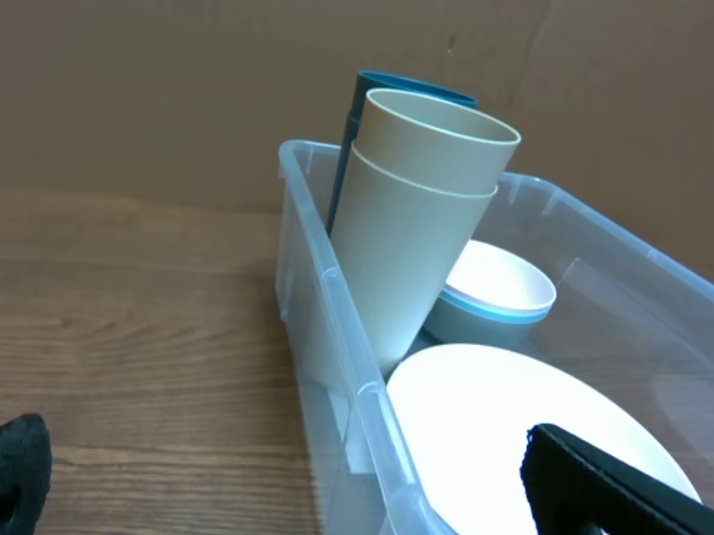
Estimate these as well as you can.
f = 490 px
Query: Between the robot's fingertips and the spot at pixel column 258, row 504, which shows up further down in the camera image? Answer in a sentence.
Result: In the camera image, the spot at pixel column 258, row 504 appears further down.
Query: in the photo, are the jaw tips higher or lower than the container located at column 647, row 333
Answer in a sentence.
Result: In the photo, the jaw tips appear lower than the container located at column 647, row 333.
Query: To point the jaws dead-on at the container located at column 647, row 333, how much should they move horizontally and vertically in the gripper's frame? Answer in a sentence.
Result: It's 0.264 m to the right and 0.126 m down.
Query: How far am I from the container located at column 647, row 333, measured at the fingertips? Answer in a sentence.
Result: It's 0.370 m.
